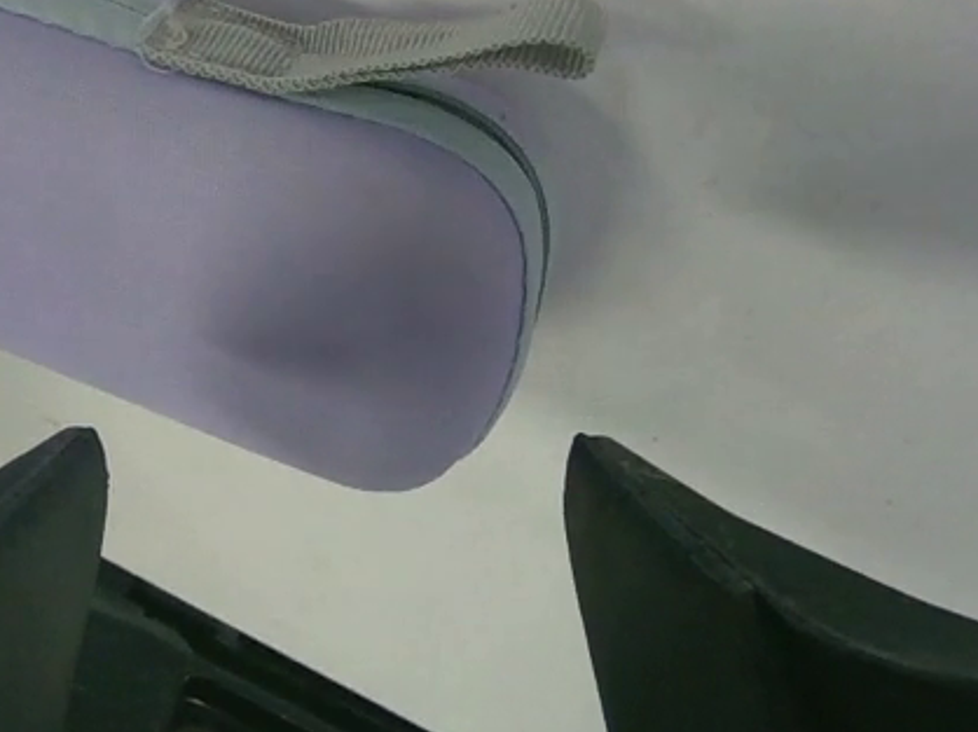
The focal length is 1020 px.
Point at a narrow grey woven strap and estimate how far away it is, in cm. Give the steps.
Position in the image: (204, 38)
Opposite edges: (141, 39), (600, 45)
Size in pixels = √((600 - 141)² + (45 - 39)²) = 459 px
True size ≈ 6.9 cm
Depth = focal length × true size / size in pixels = 1020 × 6.9 / 459 = 15.3 cm
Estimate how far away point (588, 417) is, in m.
0.223
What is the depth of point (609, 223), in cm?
19.2
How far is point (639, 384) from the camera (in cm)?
21.3
